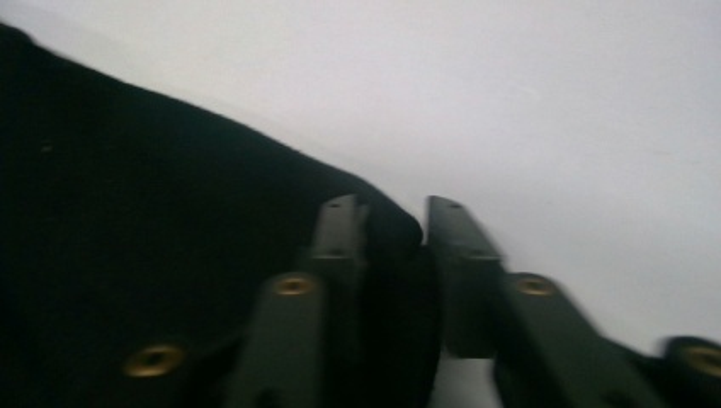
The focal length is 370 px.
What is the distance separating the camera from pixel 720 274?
136 millimetres
